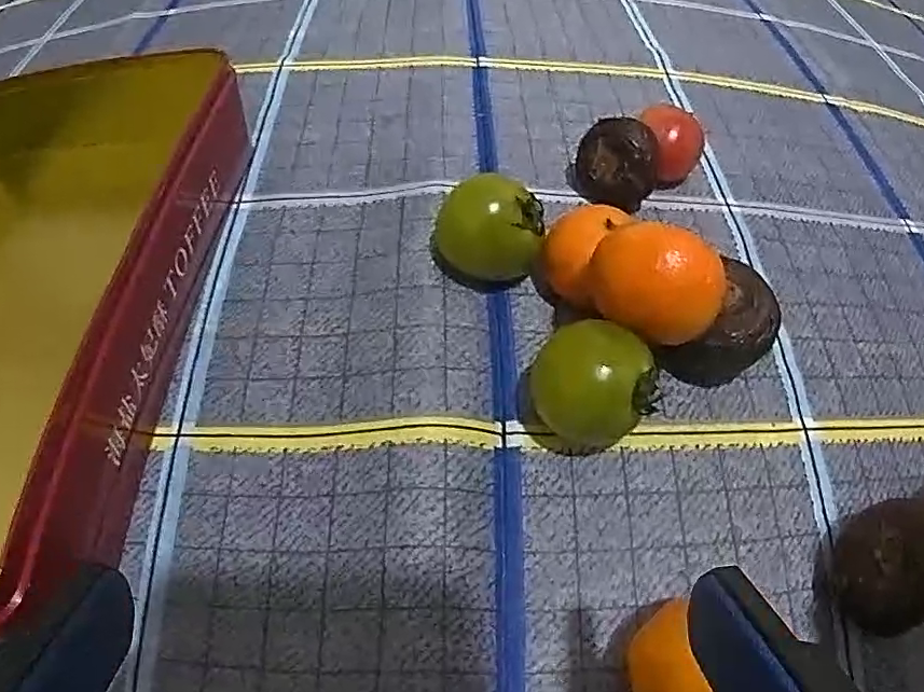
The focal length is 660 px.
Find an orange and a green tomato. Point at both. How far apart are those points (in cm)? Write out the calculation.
Orange: pixel (654, 276), depth: about 16.6 cm
Green tomato: pixel (487, 237), depth: about 20.9 cm
Gap in the image plane: about 4.4 cm
Depth gap = 20.9 - 16.6 = 4.3 cm
Straight-line distance = sqrt(gap in the image plane^2 + depth gap^2) = sqrt(4.4^2 + 4.3^2) = 6.2 cm
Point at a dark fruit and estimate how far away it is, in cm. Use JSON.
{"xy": [619, 150], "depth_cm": 23.3}
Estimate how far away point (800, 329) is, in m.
0.21
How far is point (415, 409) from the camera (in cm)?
20.2
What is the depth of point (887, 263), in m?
0.23
